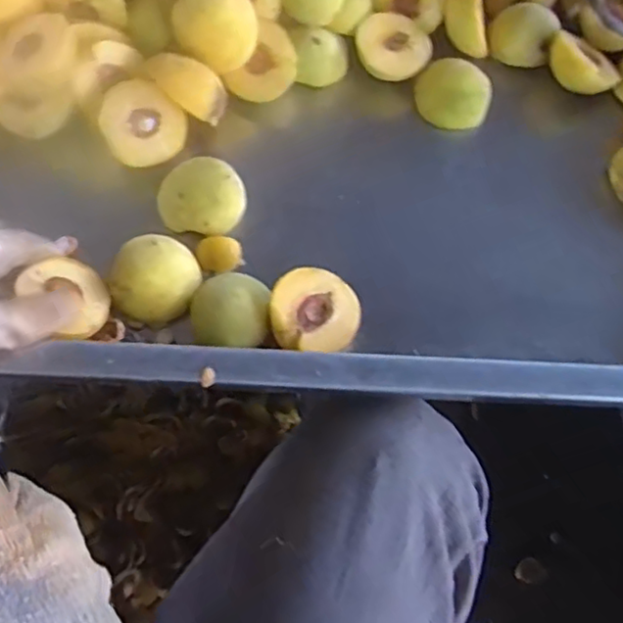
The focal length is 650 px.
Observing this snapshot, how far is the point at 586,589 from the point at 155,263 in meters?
0.684

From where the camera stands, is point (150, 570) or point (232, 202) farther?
point (150, 570)

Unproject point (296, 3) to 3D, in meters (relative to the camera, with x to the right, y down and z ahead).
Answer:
(-0.012, -0.237, 0.498)

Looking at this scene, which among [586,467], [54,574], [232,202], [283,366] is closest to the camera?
[54,574]

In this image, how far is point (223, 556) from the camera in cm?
40.0

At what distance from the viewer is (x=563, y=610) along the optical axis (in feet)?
2.567

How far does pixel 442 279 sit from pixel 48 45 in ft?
1.062

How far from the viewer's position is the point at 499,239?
485 mm

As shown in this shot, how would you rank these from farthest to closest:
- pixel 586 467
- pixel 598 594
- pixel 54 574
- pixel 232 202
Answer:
pixel 586 467 > pixel 598 594 > pixel 232 202 > pixel 54 574

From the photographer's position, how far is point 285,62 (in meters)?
0.499

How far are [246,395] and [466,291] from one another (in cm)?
32.2

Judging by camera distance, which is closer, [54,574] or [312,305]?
[54,574]

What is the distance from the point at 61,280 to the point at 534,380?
30.7 centimetres

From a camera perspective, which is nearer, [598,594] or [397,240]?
[397,240]

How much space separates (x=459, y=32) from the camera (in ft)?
1.741

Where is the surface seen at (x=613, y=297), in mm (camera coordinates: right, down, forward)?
(218, -10, 469)

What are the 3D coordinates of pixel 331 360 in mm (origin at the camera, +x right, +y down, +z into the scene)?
(12, 30, 389)

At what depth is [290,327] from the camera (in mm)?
414

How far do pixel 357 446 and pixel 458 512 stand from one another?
0.238ft

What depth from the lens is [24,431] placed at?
0.646m

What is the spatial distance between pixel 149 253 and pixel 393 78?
24.5cm

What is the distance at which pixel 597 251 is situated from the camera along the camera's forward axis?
18.96 inches

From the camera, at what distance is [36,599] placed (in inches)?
10.88
